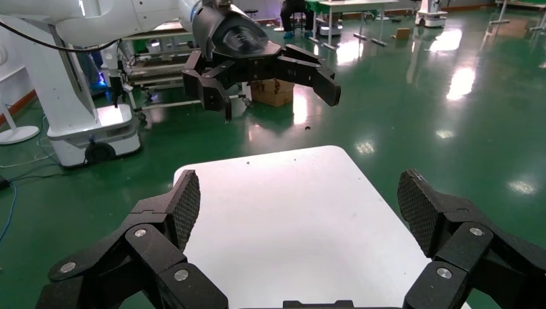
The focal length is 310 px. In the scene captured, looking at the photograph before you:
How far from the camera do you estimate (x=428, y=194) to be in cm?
12.1

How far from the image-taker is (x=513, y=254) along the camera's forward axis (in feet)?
0.30

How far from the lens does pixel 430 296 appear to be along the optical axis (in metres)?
0.07

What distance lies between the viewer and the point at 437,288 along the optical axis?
0.241ft

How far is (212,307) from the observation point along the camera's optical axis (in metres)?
0.07

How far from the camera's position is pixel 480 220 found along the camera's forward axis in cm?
10.4

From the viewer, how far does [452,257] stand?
0.278 ft

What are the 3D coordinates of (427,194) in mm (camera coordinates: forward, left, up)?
(121, -61, -16)

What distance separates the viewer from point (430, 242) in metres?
0.12

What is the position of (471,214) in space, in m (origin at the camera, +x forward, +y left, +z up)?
(0.108, -0.070, -0.021)

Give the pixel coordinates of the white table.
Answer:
(286, 216)
